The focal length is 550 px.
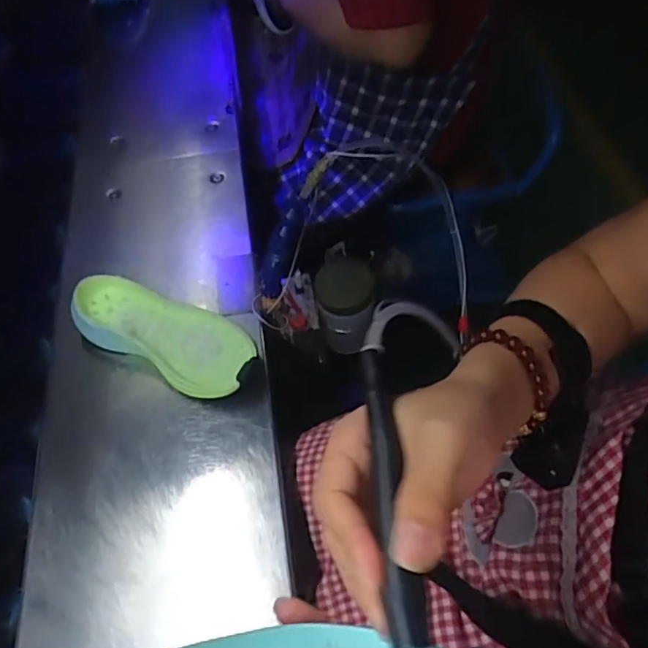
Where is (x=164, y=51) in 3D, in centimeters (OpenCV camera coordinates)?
(-29.2, -49.6, 100.0)

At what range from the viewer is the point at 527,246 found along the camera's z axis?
1240mm

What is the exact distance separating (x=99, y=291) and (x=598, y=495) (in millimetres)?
524

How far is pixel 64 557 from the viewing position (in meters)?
0.499

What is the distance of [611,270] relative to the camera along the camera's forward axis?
0.337 meters

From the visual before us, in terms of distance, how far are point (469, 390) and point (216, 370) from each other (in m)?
0.352

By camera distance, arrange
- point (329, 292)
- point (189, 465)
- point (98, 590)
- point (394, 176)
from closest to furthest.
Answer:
1. point (98, 590)
2. point (189, 465)
3. point (329, 292)
4. point (394, 176)

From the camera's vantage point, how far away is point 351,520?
213 mm

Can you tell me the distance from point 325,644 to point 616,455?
248mm

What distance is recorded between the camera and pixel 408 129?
847 millimetres

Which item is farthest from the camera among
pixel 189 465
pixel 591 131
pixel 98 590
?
pixel 591 131

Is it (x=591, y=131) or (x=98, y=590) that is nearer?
(x=98, y=590)

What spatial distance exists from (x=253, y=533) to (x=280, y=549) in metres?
0.028

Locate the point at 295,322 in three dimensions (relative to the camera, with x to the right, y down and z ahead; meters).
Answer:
(-0.035, -0.002, 0.672)

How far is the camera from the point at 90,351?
61.9cm

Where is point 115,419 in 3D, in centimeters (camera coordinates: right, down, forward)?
(-22.3, 10.3, 58.4)

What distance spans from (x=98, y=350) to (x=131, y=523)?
0.201 metres

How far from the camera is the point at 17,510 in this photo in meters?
0.574

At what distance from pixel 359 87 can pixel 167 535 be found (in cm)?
64.6

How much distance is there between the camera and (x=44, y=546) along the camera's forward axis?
507 millimetres

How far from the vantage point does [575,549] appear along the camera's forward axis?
0.354m

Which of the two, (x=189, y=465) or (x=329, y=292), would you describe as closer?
(x=189, y=465)

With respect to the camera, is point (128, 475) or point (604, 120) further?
point (604, 120)
